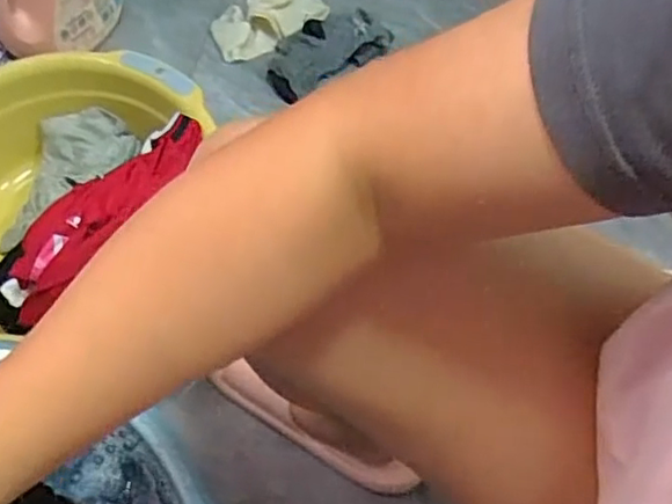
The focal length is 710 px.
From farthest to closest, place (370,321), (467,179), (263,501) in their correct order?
(263,501) → (370,321) → (467,179)

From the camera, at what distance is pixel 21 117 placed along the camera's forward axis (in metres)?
0.865

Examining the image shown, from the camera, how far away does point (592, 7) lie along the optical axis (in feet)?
0.730

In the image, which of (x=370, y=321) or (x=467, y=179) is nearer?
(x=467, y=179)

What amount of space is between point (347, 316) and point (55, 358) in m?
0.153

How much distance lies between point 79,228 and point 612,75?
1.811 feet

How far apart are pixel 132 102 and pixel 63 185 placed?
134mm

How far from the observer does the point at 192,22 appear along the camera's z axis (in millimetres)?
1036

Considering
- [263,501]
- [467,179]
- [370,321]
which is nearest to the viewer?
[467,179]

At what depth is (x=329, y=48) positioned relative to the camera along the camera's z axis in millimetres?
997

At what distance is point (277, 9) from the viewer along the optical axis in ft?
3.443

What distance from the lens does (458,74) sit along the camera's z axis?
260mm

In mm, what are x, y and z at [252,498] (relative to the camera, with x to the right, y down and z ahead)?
(-89, 248, 729)

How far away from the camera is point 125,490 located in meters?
0.600

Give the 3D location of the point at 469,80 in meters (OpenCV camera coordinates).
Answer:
(0.046, -0.061, 0.254)

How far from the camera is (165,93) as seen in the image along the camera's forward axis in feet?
2.730

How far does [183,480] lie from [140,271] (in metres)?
0.392

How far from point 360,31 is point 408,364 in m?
0.717

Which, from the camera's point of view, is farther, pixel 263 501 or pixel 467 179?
pixel 263 501

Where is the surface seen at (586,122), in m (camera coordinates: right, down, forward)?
(0.076, -0.041, 0.227)

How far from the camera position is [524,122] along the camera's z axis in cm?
24.2

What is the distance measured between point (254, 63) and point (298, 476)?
58.5 centimetres
